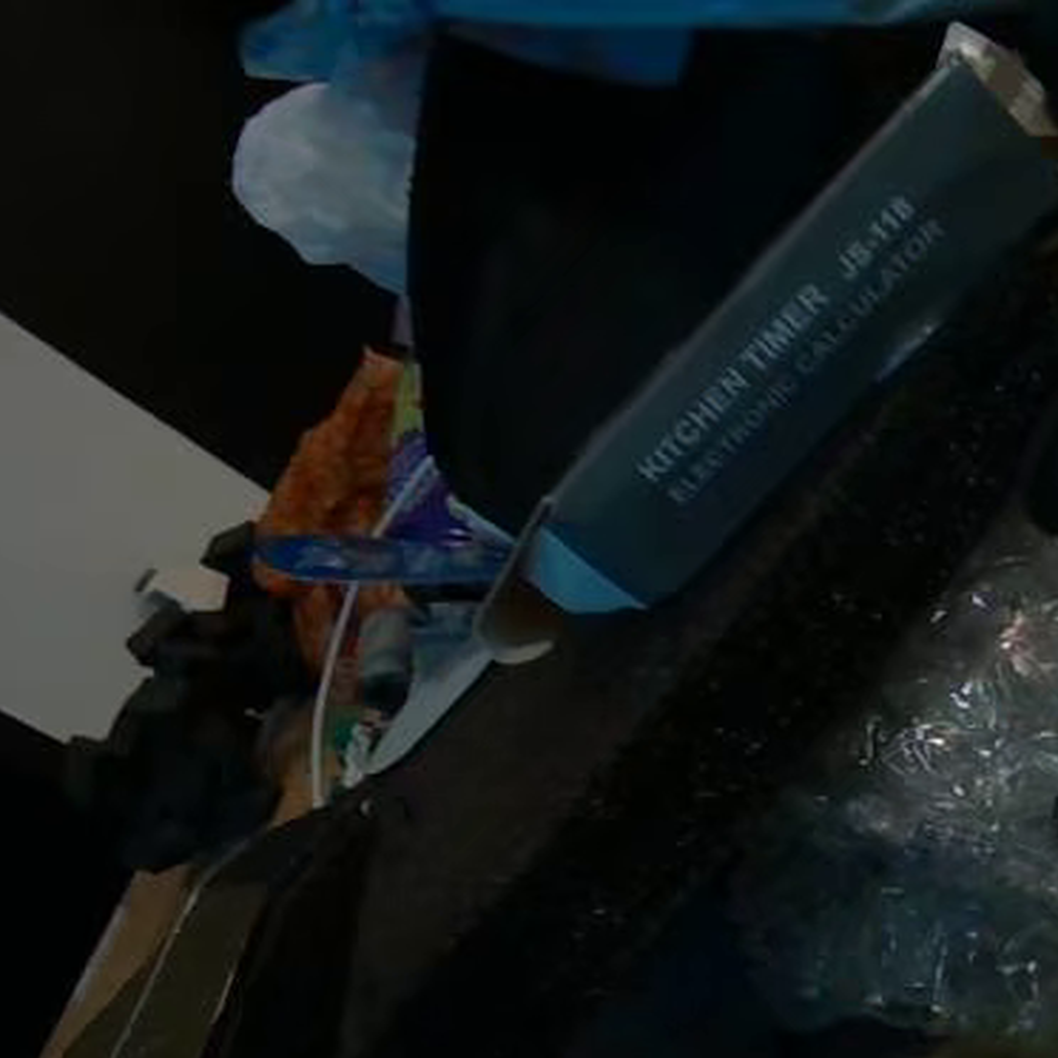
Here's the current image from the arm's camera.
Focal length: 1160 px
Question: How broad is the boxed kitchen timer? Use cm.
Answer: About 2.1 cm

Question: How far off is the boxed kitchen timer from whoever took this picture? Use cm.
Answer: About 15.3 cm

